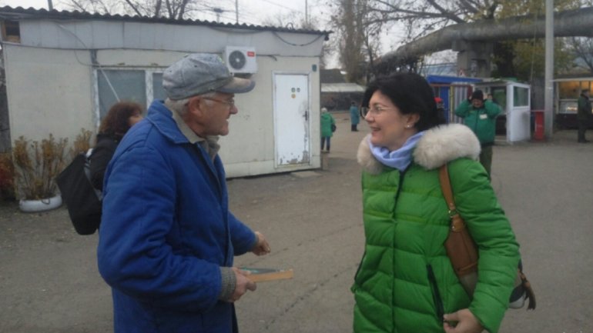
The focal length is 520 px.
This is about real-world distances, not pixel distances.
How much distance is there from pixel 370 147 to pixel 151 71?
7962 mm

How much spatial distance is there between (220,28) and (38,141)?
3.91 m

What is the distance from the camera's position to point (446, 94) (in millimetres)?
18422

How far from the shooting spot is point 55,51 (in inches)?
339

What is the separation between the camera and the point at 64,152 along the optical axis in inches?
344

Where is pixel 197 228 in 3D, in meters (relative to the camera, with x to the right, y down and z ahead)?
(-0.35, 0.22, 1.84)

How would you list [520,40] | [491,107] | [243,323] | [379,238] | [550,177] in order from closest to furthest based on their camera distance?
[379,238], [243,323], [491,107], [550,177], [520,40]

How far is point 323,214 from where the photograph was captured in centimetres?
776

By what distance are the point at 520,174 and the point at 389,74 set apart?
980 cm

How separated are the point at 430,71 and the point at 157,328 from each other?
39.7m

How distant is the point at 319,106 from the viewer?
37.9 feet

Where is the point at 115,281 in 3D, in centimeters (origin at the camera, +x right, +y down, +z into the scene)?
(-57, 37, 165)

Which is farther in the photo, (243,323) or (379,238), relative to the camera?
(243,323)

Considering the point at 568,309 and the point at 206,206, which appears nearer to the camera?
the point at 206,206

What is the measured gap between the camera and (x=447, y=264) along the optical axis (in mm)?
2123

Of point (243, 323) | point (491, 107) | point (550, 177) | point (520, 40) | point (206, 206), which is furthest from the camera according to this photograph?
point (520, 40)

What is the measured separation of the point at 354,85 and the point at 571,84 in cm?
2716

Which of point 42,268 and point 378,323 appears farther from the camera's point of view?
point 42,268

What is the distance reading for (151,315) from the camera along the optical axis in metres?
1.82

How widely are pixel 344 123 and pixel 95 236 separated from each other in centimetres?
2702

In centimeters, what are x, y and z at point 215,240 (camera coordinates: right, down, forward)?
(-30, 27, 192)

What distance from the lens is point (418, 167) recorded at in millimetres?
2195

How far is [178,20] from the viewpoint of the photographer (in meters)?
9.53
